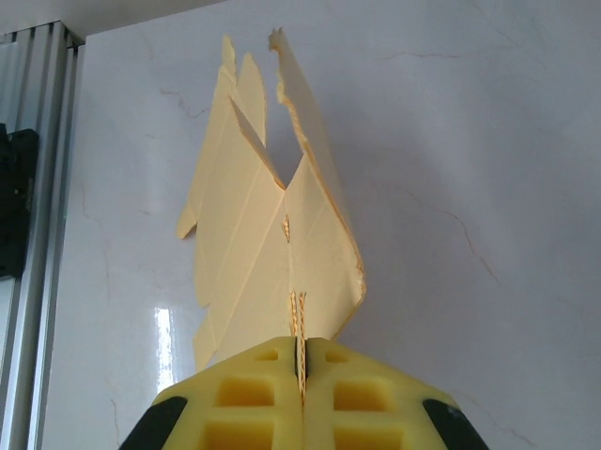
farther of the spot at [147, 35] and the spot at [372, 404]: The spot at [147, 35]
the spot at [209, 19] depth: 52cm
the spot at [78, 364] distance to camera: 34cm
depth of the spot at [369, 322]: 32cm
